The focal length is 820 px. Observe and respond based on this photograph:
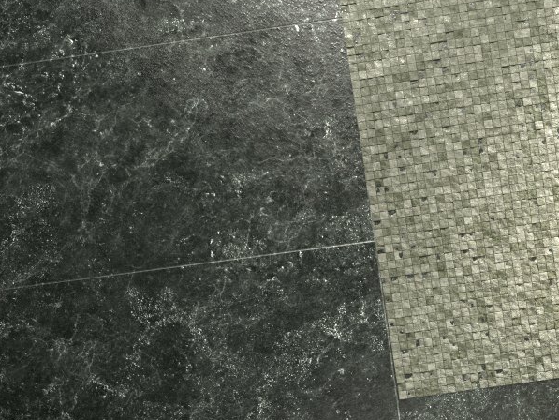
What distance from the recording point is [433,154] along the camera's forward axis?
6.50ft

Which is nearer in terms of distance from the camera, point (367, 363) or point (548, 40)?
point (548, 40)

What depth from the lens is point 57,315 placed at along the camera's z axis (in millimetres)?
2227

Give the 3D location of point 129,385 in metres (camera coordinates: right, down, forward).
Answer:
(-0.37, 0.45, 2.19)

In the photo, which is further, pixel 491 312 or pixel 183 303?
pixel 183 303

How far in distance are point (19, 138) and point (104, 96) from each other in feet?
0.79

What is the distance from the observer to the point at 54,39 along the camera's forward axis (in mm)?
2208

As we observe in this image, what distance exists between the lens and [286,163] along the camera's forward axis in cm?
207

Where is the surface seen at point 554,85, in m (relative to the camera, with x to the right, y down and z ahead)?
(0.66, -0.30, 1.90)

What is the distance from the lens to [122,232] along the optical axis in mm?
2181

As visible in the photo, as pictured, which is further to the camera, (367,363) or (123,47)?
(123,47)

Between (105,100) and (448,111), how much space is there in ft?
2.79

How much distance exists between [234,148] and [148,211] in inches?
10.6

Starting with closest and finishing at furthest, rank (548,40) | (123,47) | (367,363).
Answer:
(548,40) < (367,363) < (123,47)

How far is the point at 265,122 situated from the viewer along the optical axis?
2083 millimetres

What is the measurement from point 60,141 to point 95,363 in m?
0.56

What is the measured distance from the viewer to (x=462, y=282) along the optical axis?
1968 millimetres

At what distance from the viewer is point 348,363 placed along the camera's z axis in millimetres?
2048

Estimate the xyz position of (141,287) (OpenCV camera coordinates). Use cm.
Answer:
(-34, 20, 217)

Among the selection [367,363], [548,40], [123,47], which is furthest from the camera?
[123,47]

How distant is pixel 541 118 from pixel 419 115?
0.30m

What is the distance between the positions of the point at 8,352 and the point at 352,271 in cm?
90

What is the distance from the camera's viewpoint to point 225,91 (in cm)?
211
